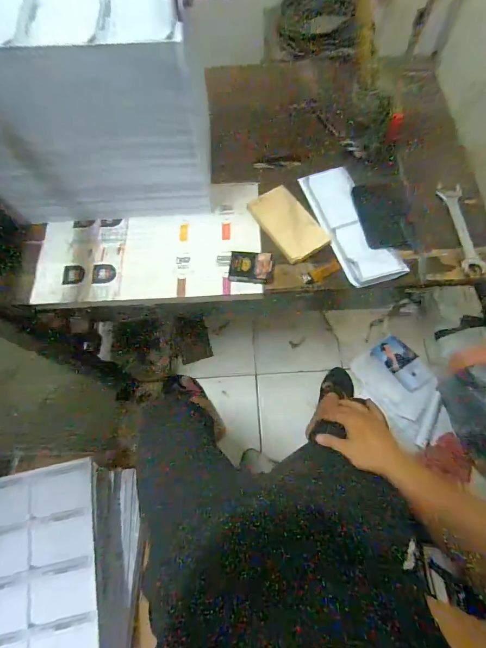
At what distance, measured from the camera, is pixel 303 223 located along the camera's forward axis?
0.699 m

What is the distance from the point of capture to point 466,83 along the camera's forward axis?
3.984ft

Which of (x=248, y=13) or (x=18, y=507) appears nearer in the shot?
(x=18, y=507)

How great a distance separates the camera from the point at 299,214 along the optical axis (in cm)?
71.1

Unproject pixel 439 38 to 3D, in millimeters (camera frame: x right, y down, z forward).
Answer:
(700, -1016, 1175)

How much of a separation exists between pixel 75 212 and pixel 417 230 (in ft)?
2.427

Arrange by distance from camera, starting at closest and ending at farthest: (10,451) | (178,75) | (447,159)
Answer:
(178,75), (447,159), (10,451)

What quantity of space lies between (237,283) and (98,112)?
418 millimetres

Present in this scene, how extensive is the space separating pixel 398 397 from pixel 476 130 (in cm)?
114.3

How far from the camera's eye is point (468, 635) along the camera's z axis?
30.4 cm

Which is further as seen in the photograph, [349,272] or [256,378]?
[256,378]

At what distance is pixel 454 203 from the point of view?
72.5cm

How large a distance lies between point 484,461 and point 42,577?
115.7cm

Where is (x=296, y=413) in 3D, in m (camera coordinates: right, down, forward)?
(0.176, 0.296, 1.092)

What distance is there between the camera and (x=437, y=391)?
100.5 centimetres

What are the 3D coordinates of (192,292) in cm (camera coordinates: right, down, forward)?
(-10.3, -6.4, 67.8)

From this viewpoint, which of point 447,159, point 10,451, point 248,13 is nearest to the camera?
point 447,159

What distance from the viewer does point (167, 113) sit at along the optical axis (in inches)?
25.94

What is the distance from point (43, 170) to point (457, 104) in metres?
1.509

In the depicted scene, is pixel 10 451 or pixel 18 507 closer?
pixel 18 507

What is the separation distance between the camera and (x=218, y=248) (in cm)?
71.0

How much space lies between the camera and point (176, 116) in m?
0.662

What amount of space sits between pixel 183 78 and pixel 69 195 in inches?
13.07
